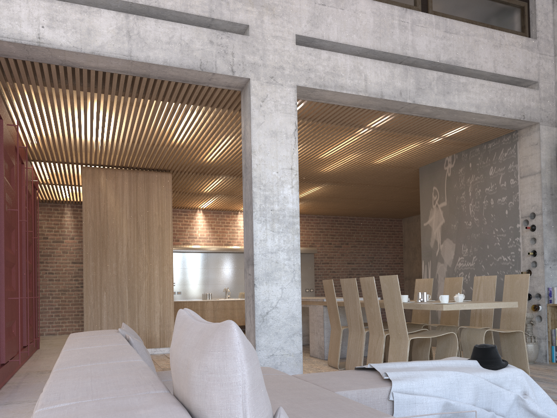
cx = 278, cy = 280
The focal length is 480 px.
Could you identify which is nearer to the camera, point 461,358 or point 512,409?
point 512,409

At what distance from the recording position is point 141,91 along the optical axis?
522cm

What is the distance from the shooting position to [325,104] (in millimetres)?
5676

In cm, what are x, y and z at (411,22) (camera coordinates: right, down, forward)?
(159, -310, 572)

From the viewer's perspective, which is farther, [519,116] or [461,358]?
[519,116]

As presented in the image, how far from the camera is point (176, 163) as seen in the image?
8.09 m

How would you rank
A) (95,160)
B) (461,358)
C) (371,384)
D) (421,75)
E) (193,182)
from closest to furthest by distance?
(371,384)
(461,358)
(421,75)
(95,160)
(193,182)

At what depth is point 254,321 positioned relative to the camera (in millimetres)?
4910

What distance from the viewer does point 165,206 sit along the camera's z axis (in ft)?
27.7

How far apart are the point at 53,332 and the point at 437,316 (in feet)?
28.5

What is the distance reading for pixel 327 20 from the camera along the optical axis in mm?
5296

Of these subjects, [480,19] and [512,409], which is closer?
[512,409]

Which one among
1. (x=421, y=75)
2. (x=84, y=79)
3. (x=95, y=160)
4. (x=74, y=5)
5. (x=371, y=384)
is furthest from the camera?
(x=95, y=160)

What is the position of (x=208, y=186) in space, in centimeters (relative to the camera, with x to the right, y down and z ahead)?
(-147, -196, 992)

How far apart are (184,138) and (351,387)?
5057 millimetres

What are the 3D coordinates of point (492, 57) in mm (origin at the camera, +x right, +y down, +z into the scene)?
(2773, -2887, 6180)

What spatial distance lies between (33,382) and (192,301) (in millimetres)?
6359

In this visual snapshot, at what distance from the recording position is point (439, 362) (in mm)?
3401

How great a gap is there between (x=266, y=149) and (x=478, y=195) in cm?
411

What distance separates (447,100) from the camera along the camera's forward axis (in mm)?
5890

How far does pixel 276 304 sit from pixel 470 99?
3683mm

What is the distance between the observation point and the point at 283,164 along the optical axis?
505 cm

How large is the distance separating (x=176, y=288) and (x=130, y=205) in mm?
4056
